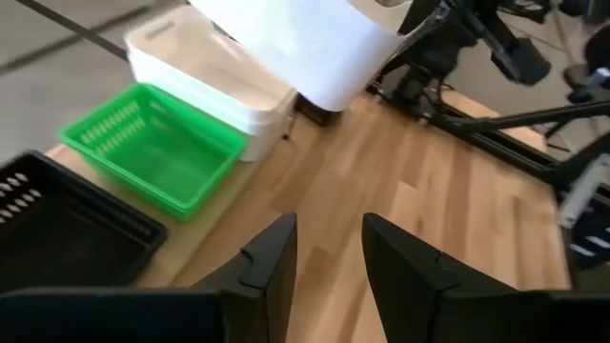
how much distance between gripper fingers and the green basket near (x=151, y=142)
Measure in cm.
Answer: 38.0
